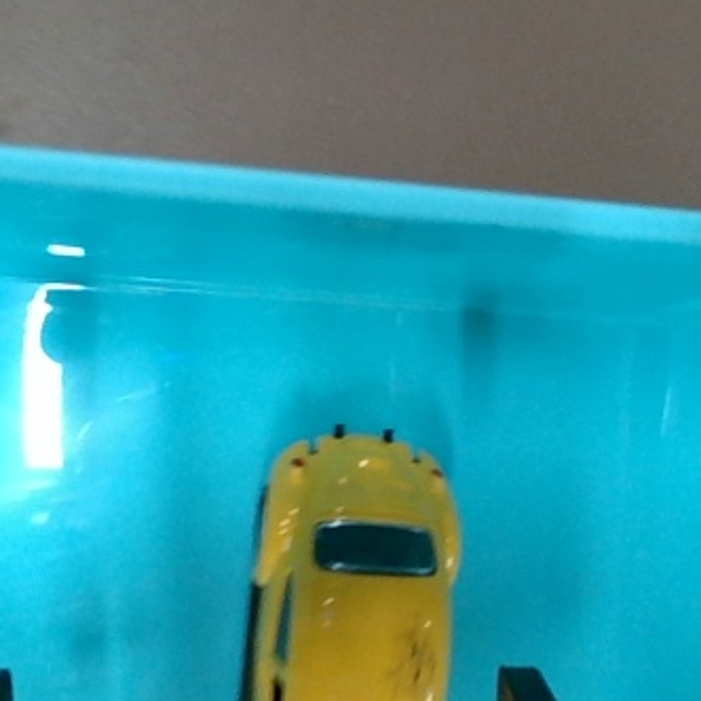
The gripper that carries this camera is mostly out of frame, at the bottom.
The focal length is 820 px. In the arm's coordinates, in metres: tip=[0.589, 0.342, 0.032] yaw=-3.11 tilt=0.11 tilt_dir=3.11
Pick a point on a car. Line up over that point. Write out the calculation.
Car: pixel (345, 672)
Going straight down, the gripper lands at: (257, 683)
Gap right in the picture ~ 0.016 m
Gap up in the picture ~ 0.006 m
Picture right, in the arm's axes = (cos(yaw), sin(yaw)) = (cos(-3.11), sin(-3.11)) = (-1.000, -0.032)
Picture up, in the arm's axes = (-sin(yaw), cos(yaw)) = (0.032, -1.000)
Move = gap right * picture right + gap up * picture up = 0.016 * (-1.000, -0.032) + 0.006 * (0.032, -1.000) = (-0.016, -0.007) m
New position = tip + move = (0.589, 0.342) + (-0.016, -0.007) = (0.573, 0.335) m
Distance to move = sqrt((-0.016)**2 + (-0.007)**2) = 0.017 m
Lined up already (within 0.02 m)? 0.017 < 0.02, so yes
